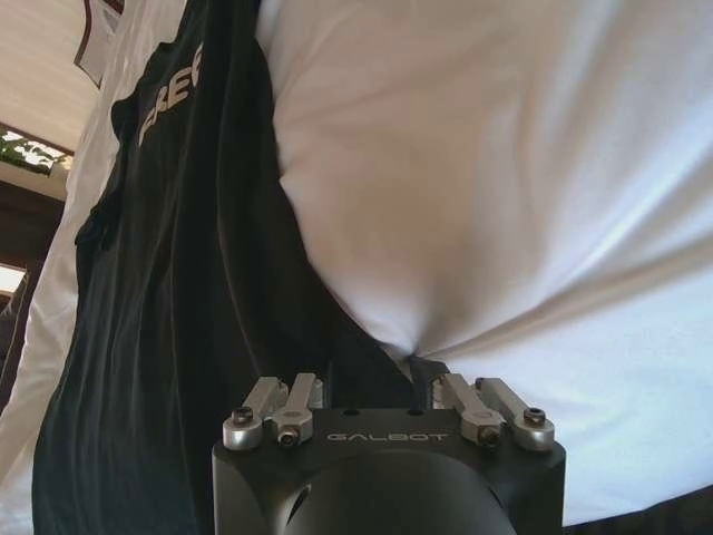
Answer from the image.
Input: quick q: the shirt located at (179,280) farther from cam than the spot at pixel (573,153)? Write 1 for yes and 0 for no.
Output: 1
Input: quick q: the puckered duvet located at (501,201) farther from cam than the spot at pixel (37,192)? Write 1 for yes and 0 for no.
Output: 0
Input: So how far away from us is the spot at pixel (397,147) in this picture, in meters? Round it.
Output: roughly 0.20 m
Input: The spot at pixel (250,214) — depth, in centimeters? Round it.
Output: roughly 27 cm
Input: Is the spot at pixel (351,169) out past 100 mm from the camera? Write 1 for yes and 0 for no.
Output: 1
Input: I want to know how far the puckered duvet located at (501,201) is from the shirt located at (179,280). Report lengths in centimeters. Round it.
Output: roughly 22 cm
